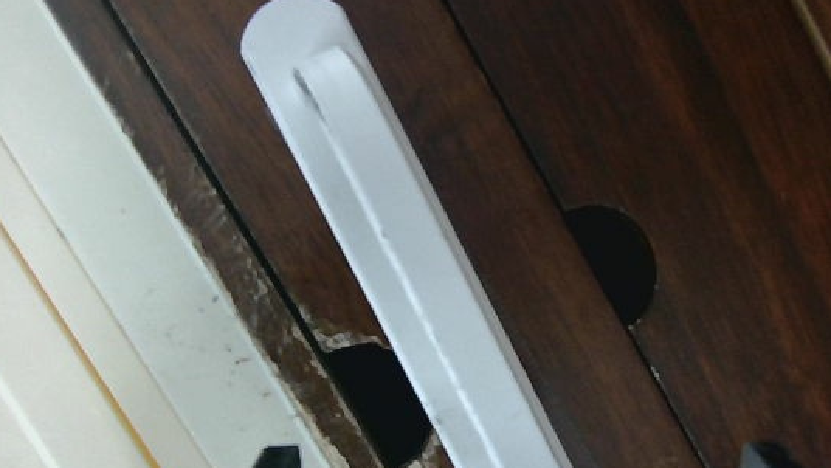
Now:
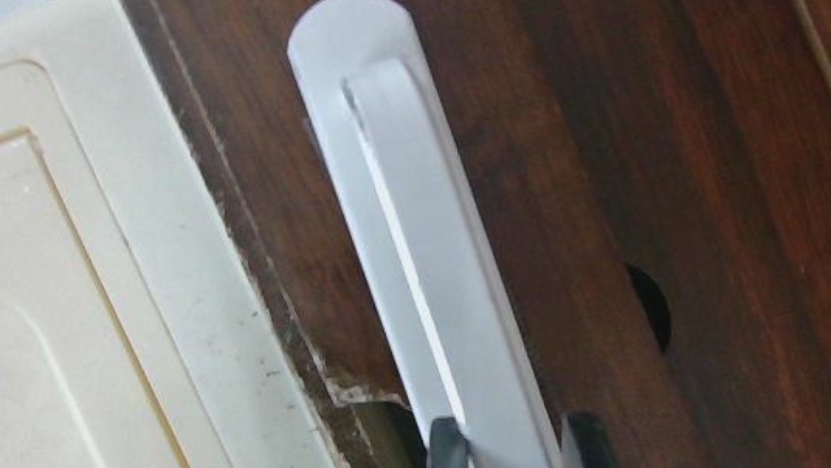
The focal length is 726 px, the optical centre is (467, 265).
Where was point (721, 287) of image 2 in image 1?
[704, 221]
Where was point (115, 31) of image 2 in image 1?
[22, 1]
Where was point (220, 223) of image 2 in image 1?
[165, 203]
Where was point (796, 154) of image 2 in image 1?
[766, 76]
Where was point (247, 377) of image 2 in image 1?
[214, 368]
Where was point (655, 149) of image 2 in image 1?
[623, 83]
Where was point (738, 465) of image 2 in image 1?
[738, 402]
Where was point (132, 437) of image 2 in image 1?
[94, 447]
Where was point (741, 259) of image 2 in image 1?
[722, 190]
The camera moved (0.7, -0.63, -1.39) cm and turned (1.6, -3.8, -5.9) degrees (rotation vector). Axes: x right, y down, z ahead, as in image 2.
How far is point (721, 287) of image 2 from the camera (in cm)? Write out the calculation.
Match in image 1: (704, 221)
Lens distortion: small
With the camera's turn undone = (704, 221) rotated by (-1.6, 3.8, 5.9) degrees = (761, 268)
Shift in x = 761 - 721 = 40 px
Pixels from centre = 761 - 467 = 294 px
Depth = (focal length × move right - pixels from centre × move ahead) / shift = (726 × 0.7 - 294 × (-1.39)) / 40 = (508.2 - (-408.66)) / 40 = 916.86 / 40 = 22.9 cm
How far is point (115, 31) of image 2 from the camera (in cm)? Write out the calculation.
Match in image 1: (22, 1)
Lens distortion: small
With the camera's turn undone = (22, 1) rotated by (-1.6, 3.8, 5.9) degrees = (116, -7)
Shift in y = -7 - 31 = -38 px
Pixels from centre = -7 - 265 = -272 px
Depth = (focal length × move down - pixels from centre × move ahead) / shift = (726 × (-0.63) - (-272) × (-1.39)) / (-38) = (-457.38 - 378.08) / (-38) = -835.46 / (-38) = 22.0 cm
